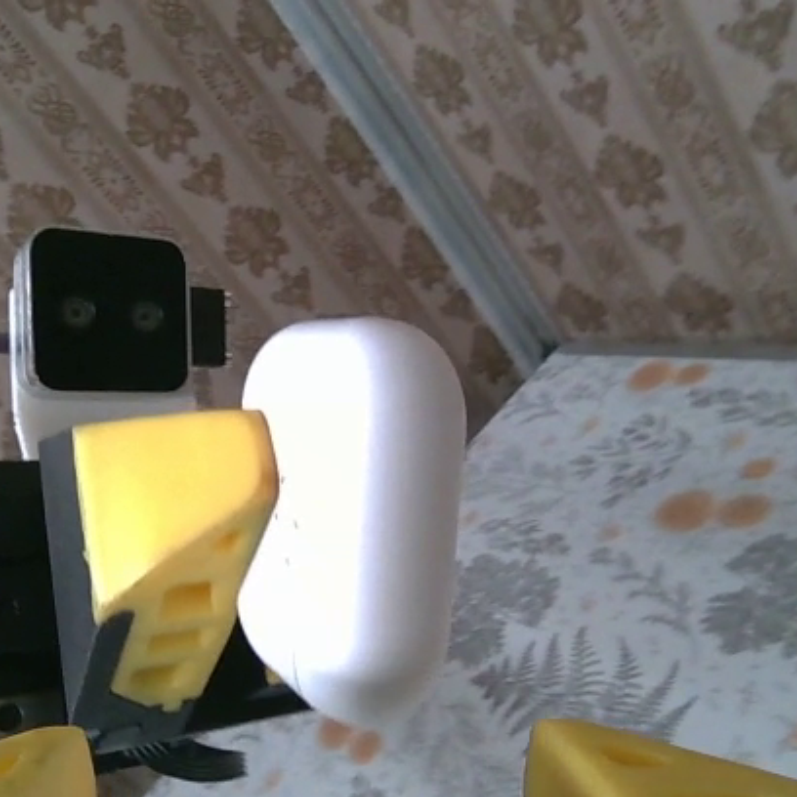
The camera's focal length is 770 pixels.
Roughly how long would you say the white charging case at <348, 587> is? Round it.
2 in
How far does the camera sit from the white charging case at <348, 587>? Round it.
4 in
